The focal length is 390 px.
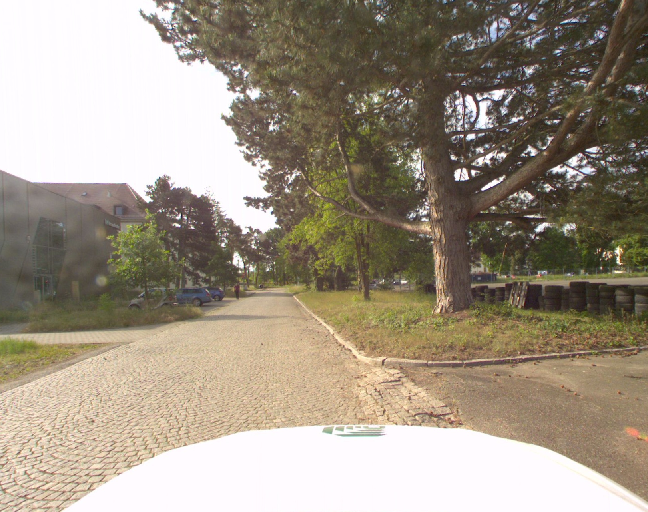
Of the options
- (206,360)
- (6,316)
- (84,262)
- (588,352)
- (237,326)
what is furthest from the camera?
(84,262)

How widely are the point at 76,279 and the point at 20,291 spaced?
26.8 feet

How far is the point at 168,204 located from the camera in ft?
187

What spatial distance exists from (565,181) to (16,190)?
36.9m

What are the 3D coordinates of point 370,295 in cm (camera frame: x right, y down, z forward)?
(304, 255, 2453)

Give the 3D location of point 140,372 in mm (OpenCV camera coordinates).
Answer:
(-3246, 2069, 7043)

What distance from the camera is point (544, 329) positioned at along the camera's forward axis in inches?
296

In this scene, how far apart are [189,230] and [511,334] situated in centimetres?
5653

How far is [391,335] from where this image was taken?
27.4 ft

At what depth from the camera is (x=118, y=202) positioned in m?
65.5

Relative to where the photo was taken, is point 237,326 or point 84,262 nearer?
point 237,326

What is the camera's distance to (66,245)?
37.8 metres

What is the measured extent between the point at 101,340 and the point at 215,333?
3316 mm

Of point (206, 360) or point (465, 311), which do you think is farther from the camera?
point (465, 311)

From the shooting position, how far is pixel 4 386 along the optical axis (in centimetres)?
657

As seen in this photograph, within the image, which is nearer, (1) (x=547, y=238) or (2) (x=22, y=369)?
(2) (x=22, y=369)

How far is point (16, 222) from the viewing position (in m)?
31.1

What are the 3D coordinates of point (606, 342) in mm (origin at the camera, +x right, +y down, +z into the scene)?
(5332, 1614, 6877)

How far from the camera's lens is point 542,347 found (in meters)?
6.78

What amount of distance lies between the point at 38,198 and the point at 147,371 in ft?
113

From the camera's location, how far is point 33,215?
33.1 metres

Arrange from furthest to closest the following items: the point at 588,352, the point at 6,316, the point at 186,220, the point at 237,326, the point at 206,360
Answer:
the point at 186,220
the point at 6,316
the point at 237,326
the point at 206,360
the point at 588,352

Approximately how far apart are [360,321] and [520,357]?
6448 millimetres
